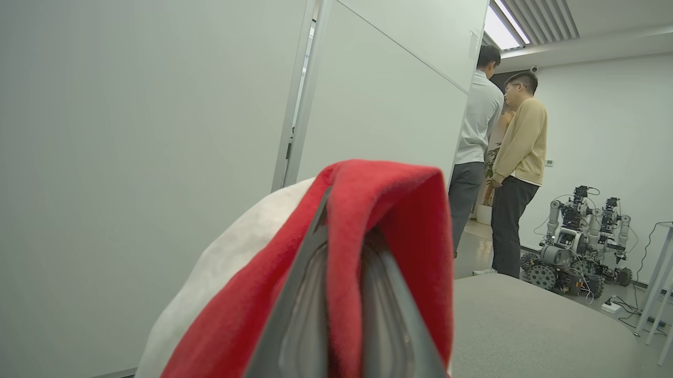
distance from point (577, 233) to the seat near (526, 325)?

Around 2229 mm.

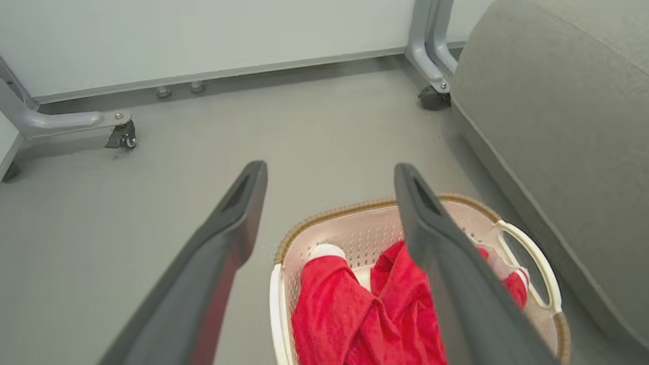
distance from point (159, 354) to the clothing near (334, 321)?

Around 337 mm.

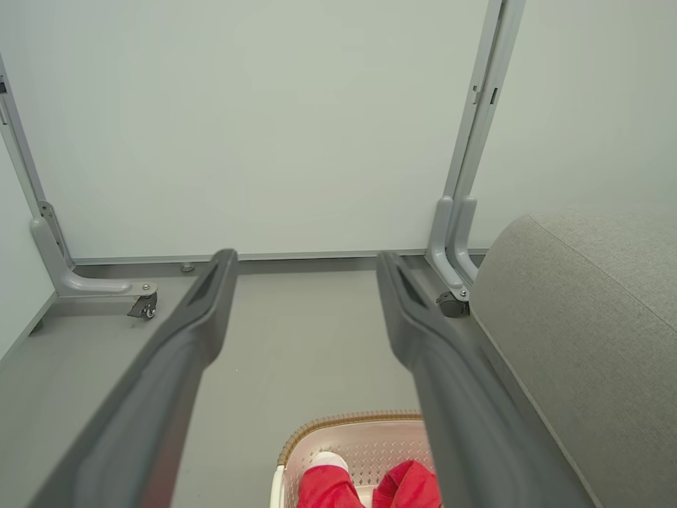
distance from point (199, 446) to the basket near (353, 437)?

Around 268 mm.

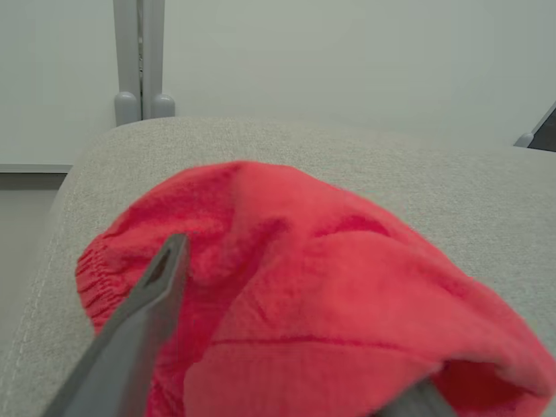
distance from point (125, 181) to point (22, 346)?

Around 127 mm.

